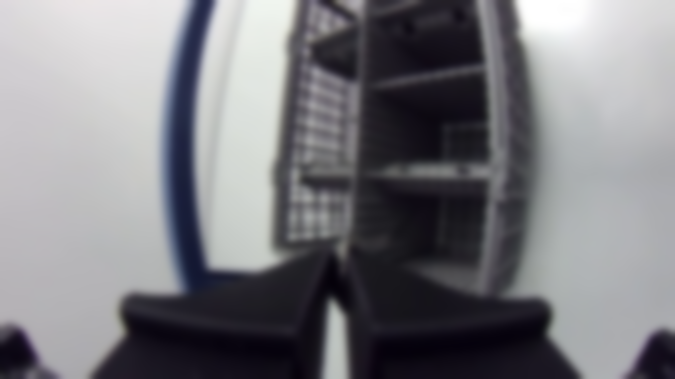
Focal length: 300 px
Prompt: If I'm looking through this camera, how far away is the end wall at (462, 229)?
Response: 222 millimetres

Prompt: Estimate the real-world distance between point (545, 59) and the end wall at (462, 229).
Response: 156 millimetres

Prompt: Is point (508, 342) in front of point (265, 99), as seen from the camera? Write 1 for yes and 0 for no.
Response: 1

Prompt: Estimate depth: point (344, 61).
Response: 223 millimetres

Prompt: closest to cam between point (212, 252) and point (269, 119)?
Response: Point (269, 119)

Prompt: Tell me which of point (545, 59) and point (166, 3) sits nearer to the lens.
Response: Point (545, 59)

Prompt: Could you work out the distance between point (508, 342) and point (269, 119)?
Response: 441 millimetres

